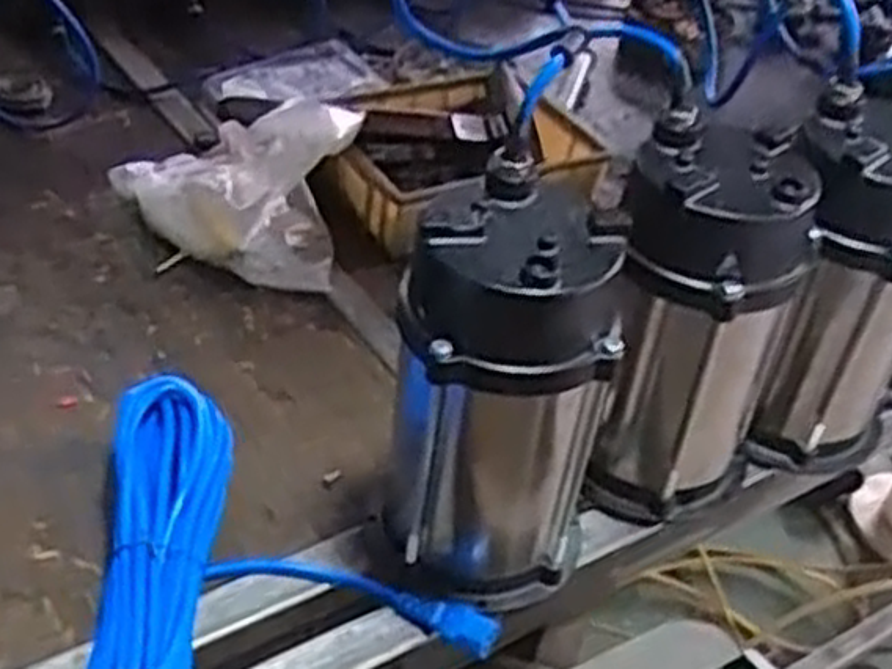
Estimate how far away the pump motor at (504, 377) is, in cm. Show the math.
Opposite edges: (530, 156), (434, 582)
Physical size ~ 26.3 cm
Size in the image = sqrt((530 - 434)**2 + (582 - 156)**2) = 437 px
Focal length ~ 1170 px
Depth = focal length * physical size / size in the image = 1170 * 26.3 / 437 = 70.4 cm
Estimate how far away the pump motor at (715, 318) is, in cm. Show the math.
Opposite edges: (718, 123), (665, 521)
Physical size ~ 26.6 cm
Size in the image = sqrt((718 - 665)**2 + (521 - 123)**2) = 402 px
Depth = focal length * physical size / size in the image = 1170 * 26.6 / 402 = 77.4 cm
